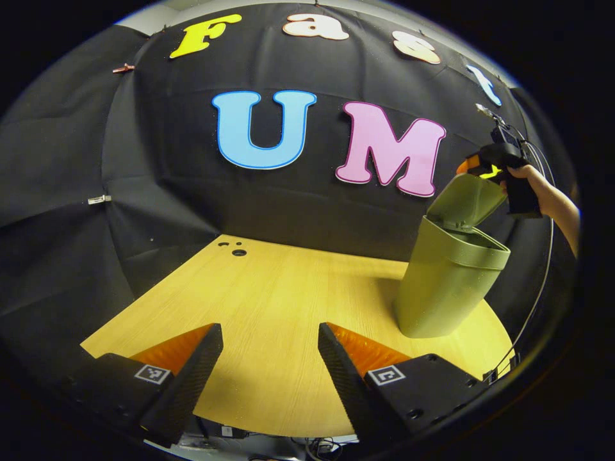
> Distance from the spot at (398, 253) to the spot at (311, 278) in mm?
Roughly 388 mm.
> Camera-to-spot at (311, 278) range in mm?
Roughly 650 mm.
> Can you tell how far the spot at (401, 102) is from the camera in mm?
Roughly 494 mm.
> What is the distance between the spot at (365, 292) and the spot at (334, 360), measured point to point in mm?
Roughly 537 mm.
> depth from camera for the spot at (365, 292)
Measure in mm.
Roughly 604 mm.
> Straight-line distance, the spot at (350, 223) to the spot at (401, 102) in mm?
Roughly 528 mm.
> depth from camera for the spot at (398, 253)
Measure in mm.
Roughly 776 mm.
